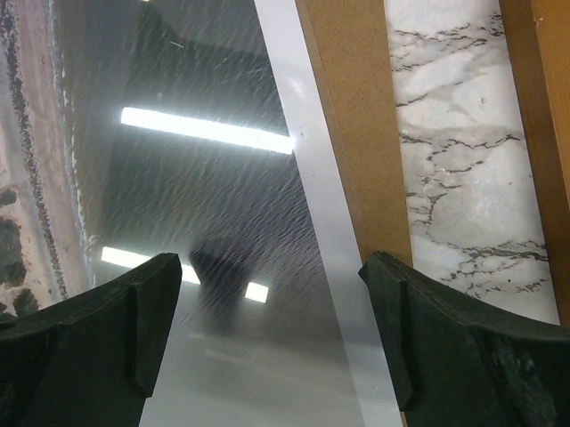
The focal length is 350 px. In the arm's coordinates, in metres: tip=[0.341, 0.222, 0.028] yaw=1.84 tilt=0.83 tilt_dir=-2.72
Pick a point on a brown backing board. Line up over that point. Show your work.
Brown backing board: pixel (537, 24)
Going straight down, the gripper lands at: (277, 257)
Error right in the image ≈ 0.098 m
Error up in the image ≈ 0.088 m
Image right, in the arm's axes = (cos(yaw), sin(yaw)) = (cos(1.84), sin(1.84)) = (-0.266, 0.964)
Image up, in the arm's axes = (-sin(yaw), cos(yaw)) = (-0.964, -0.266)
Move = error right · image right + error up · image up = 0.098 · (-0.266, 0.964) + 0.088 · (-0.964, -0.266) = (-0.111, 0.071) m
Goal = tip + move = (0.341, 0.222) + (-0.111, 0.071) = (0.230, 0.293) m
Length of the move = √((-0.111)² + 0.071²) = 0.132 m
Lined up before moving (within 0.02 m)? 0.132 ≥ 0.02, so no
